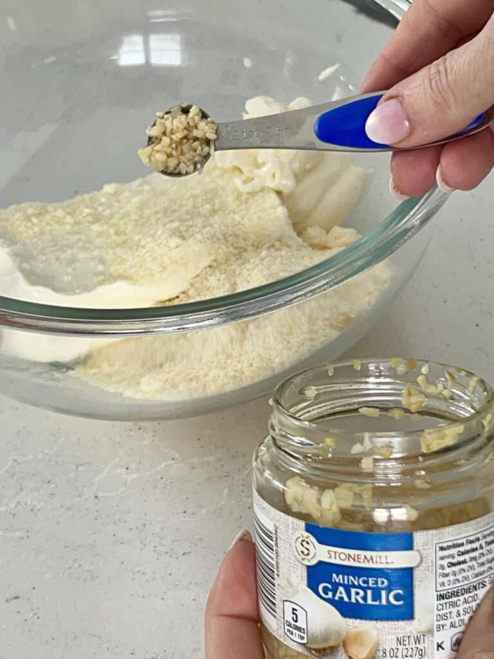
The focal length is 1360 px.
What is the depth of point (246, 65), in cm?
53.9
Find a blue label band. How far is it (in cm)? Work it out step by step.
Pixel: (362, 574)
Opposite edges: (305, 529), (412, 603)
Apparent size = sqrt((412 - 305)^2 + (603 - 529)^2) = 130 px
Physical size ≈ 3.3 cm
Depth = focal length * physical size / apparent size = 1360 * 3.3 / 130 = 34.5 cm
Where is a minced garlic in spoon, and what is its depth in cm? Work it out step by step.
Pixel: (179, 141)
Opposite edges: (147, 165), (210, 117)
Apparent size = sqrt((210 - 147)^2 + (165 - 117)^2) = 79 px
Physical size ≈ 2.5 cm
Depth = focal length * physical size / apparent size = 1360 * 2.5 / 79 = 43.0 cm
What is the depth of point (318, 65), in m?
0.528
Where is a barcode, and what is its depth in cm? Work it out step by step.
Pixel: (266, 566)
Opposite edges: (255, 506), (271, 623)
Apparent size = sqrt((271 - 255)^2 + (623 - 506)^2) = 118 px
Physical size ≈ 3.2 cm
Depth = focal length * physical size / apparent size = 1360 * 3.2 / 118 = 36.9 cm
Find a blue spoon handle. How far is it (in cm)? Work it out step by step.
Pixel: (355, 124)
Opposite edges: (314, 127), (483, 118)
Apparent size = sqrt((483 - 314)^2 + (127 - 118)^2) = 169 px
Physical size ≈ 5.0 cm
Depth = focal length * physical size / apparent size = 1360 * 5.0 / 169 = 40.2 cm
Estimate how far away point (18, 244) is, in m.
0.471
